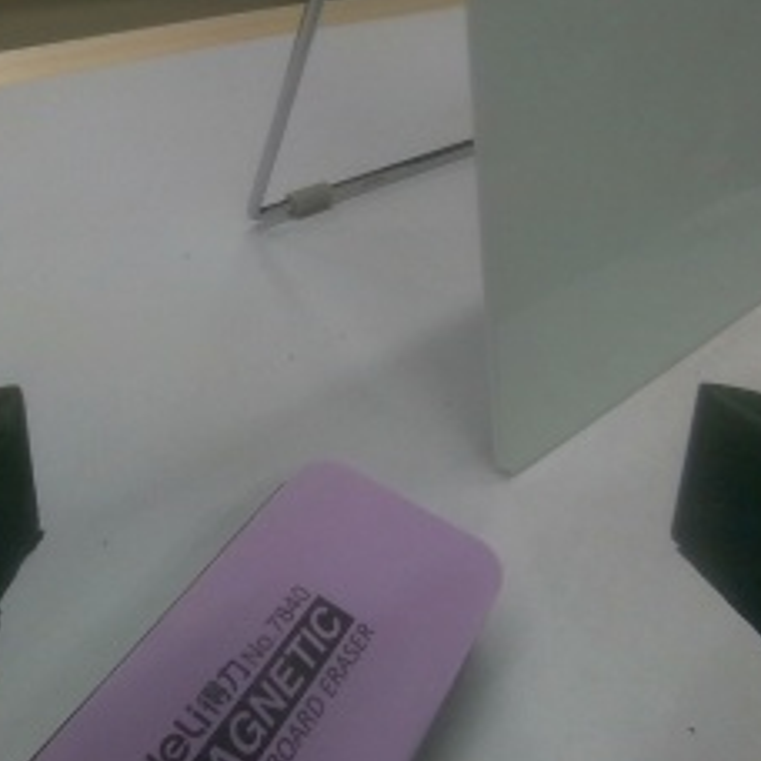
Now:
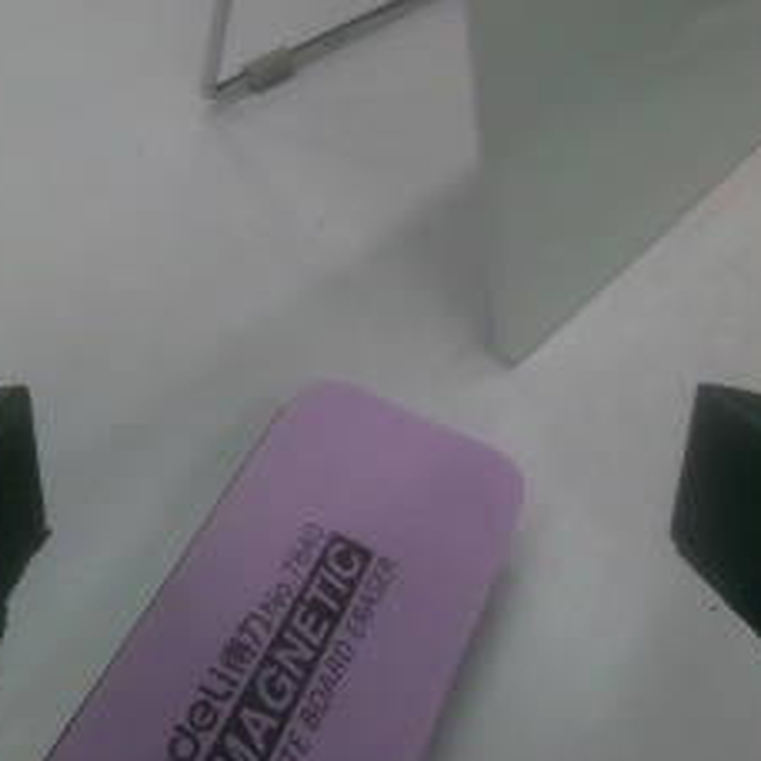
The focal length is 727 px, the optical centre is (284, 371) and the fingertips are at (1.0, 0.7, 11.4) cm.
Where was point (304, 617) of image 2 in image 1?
[281, 670]
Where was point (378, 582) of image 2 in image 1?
[355, 646]
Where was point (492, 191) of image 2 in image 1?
[490, 312]
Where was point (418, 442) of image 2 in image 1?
[407, 524]
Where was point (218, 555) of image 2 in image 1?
[208, 604]
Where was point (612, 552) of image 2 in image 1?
[593, 663]
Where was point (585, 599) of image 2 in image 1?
[563, 704]
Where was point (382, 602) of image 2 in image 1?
[357, 665]
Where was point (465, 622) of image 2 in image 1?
[436, 692]
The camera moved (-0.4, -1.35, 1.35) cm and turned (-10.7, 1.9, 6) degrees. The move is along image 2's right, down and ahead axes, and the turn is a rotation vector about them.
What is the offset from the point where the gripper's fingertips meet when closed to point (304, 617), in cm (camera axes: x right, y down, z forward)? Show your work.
Same point in image 1: (281, 670)
Lens distortion: small
Corrected for the turn = (281, 670) rotated by (10.7, -1.9, -6) degrees = (280, 521)
Disparity in y = 521 − 617 = -96 px
Pixels from centre = 521 − 371 = 150 px
Depth = (focal length × move down − pixels from centre × move ahead) ÷ disparity = (727 × (-1.35) − 150 × 1.35) ÷ (-96) = (-981.45 − 202.5) ÷ (-96) = -1183.95 ÷ (-96) = 12.3 cm
Right of the camera = (x − centre x) × depth ÷ focal length = (304 − 284) × 12.3 ÷ 727 = 0.3 cm
Down from the camera = (y − centre y) × depth ÷ focal length = (617 − 371) × 12.3 ÷ 727 = 4.2 cm
Offset = (right, down, depth) − fingertips = (0.3, 4.2, 12.3) − (1.0, 0.7, 11.4) = (-0.7, 3.5, 0.9) cm
Between the fingers? no
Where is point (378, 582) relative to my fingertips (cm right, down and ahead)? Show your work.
Same point in image 1: (355, 646)
Lens distortion: small
Corrected for the turn = (355, 646) rotated by (10.7, -1.9, -6) degrees = (348, 492)
Disparity in y = 492 − 582 = -90 px
Pixels from centre = 492 − 371 = 121 px
Depth = (focal length × move down − pixels from centre × move ahead) ÷ disparity = (727 × (-1.35) − 121 × 1.35) ÷ (-90) = (-981.45 − 163.35) ÷ (-90) = -1144.8 ÷ (-90) = 12.7 cm
Right of the camera = (x − centre x) × depth ÷ focal length = (378 − 284) × 12.7 ÷ 727 = 1.6 cm
Down from the camera = (y − centre y) × depth ÷ focal length = (582 − 371) × 12.7 ÷ 727 = 3.7 cm
Offset = (right, down, depth) − fingertips = (1.6, 3.7, 12.7) − (1.0, 0.7, 11.4) = (0.6, 3.0, 1.3) cm
Between the fingers? no
